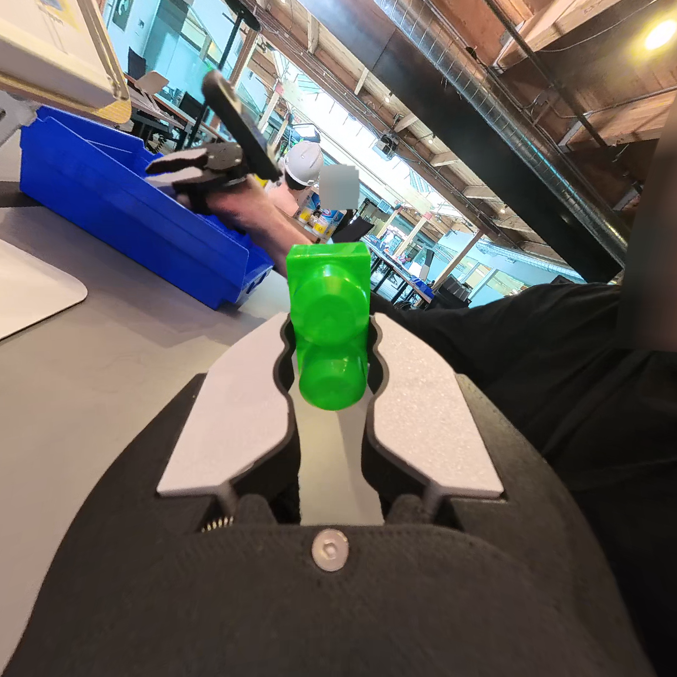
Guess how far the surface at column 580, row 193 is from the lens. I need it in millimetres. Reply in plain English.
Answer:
The camera is 3736 mm from the surface at column 580, row 193.
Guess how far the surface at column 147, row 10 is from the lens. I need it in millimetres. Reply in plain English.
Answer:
The camera is 4919 mm from the surface at column 147, row 10.
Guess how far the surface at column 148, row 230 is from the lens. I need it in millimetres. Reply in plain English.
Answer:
The camera is 363 mm from the surface at column 148, row 230.
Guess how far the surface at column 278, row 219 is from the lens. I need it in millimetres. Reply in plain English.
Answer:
The camera is 443 mm from the surface at column 278, row 219.
